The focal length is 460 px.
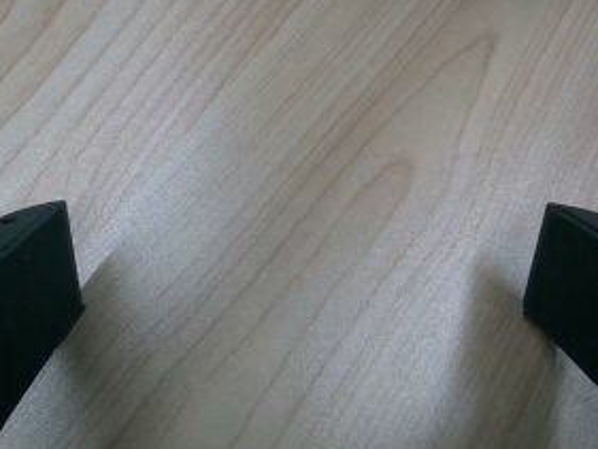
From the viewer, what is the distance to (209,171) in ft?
0.35

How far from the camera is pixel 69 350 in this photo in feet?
0.29

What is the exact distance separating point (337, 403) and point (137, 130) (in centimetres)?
7.7

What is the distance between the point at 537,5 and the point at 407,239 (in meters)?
0.09

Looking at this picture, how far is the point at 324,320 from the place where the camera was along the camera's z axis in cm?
9.5

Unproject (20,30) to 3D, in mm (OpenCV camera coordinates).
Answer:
(-77, -53, 120)

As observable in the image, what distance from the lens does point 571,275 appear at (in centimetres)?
7.9

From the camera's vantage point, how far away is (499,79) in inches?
4.86

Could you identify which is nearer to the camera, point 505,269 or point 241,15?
point 505,269

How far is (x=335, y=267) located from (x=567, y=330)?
0.04m

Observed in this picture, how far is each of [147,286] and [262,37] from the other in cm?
7.3

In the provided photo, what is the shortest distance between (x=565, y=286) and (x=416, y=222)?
0.108 ft

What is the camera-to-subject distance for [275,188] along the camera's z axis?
106 mm

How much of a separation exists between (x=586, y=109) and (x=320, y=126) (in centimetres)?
6.8

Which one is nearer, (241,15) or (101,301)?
(101,301)

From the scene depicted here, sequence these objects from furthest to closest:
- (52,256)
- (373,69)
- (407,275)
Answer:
(373,69), (407,275), (52,256)

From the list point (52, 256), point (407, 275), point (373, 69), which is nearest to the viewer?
point (52, 256)

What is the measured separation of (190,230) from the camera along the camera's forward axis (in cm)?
10.1

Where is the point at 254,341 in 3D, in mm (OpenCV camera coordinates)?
(-9, 23, 93)

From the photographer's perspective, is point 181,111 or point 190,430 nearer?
point 190,430

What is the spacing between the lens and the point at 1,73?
114 millimetres

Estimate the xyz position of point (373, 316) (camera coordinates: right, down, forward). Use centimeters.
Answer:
(1.5, 1.9, 9.7)

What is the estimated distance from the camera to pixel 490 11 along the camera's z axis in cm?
13.3
